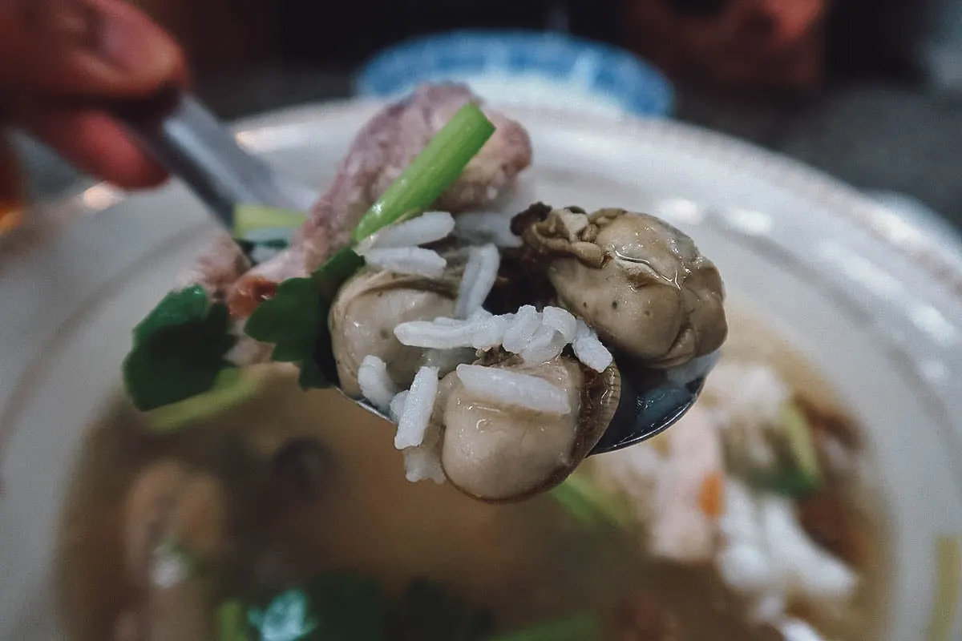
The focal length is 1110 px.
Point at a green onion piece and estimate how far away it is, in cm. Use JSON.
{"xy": [430, 170], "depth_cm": 16.8}
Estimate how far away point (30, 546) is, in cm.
20.1
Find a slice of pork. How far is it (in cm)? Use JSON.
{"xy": [366, 187], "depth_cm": 17.6}
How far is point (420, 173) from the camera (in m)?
0.168
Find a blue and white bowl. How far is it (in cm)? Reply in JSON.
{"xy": [523, 71], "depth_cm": 37.4}
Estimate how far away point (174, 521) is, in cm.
22.1
